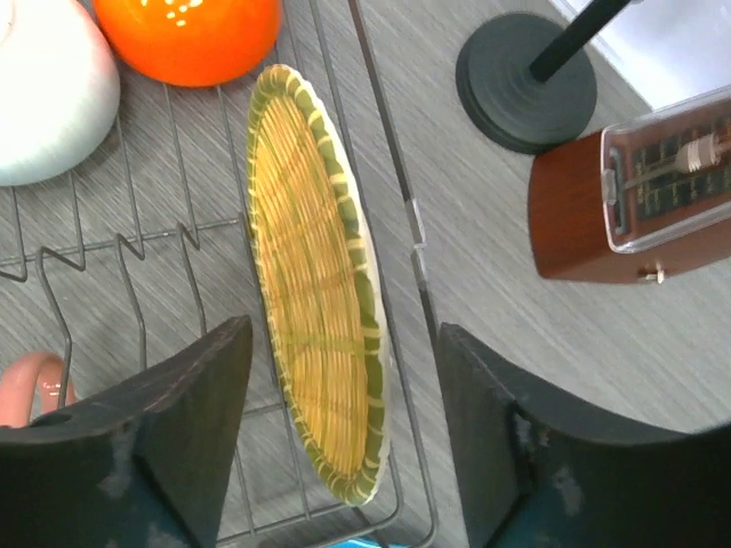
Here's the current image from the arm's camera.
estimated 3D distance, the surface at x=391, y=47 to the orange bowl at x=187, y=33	15.3 centimeters
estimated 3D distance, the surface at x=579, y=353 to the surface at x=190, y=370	31.6 centimeters
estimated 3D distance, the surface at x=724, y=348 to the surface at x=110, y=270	44.0 centimeters
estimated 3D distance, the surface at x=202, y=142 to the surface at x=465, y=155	18.1 centimeters
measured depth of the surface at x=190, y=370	9.9 centimeters
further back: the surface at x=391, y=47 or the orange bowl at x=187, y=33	the surface at x=391, y=47
